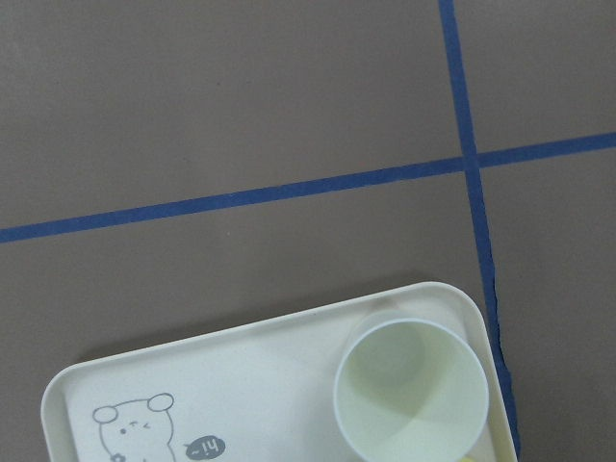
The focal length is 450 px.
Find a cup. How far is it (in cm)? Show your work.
Position in the image: (411, 399)
Edge pixels: (334, 385), (487, 385)
Span in pixels = 487 - 334 = 153 px
Real span ≈ 9.3 cm
Depth = focal length × real span / span in pixels = 450 × 9.3 / 153 = 27.4 cm
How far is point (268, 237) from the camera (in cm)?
28.7
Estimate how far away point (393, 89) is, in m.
0.287
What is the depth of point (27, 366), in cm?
28.8
